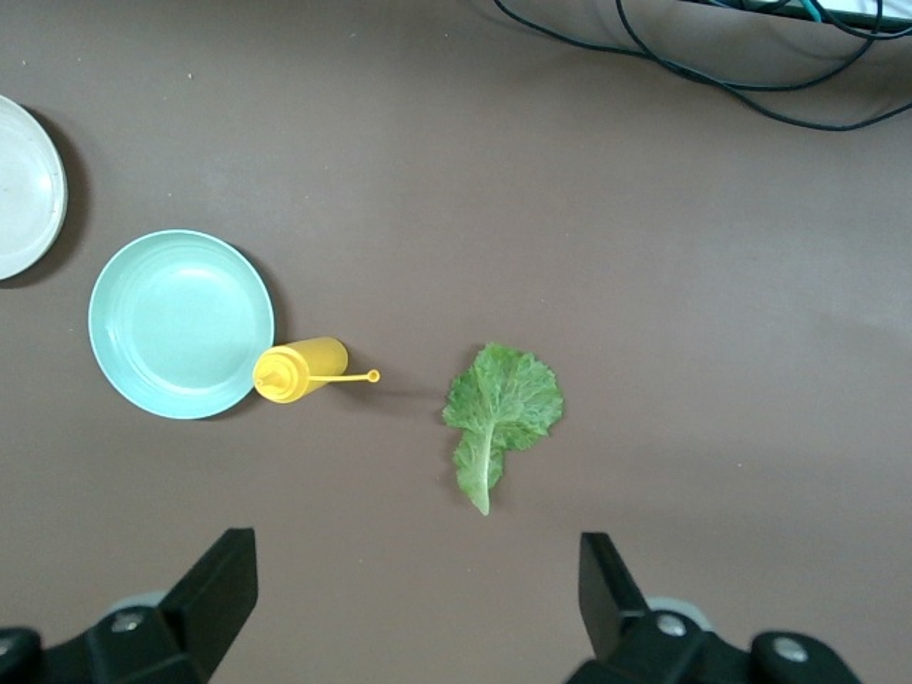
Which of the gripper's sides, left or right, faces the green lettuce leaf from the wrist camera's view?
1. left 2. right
2.

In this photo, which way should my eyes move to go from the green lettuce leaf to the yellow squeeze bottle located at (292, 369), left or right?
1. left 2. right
1.

